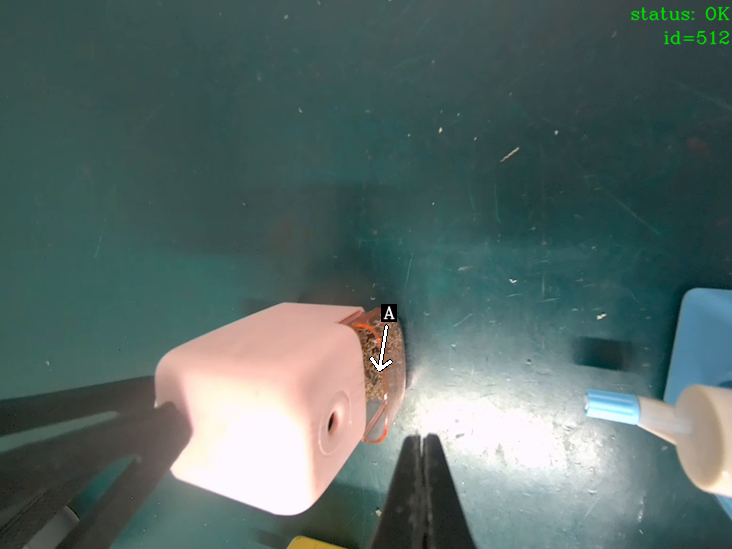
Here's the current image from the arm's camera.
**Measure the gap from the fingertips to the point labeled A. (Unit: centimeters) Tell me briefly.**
About 5.8 centimetres from the point labeled A.

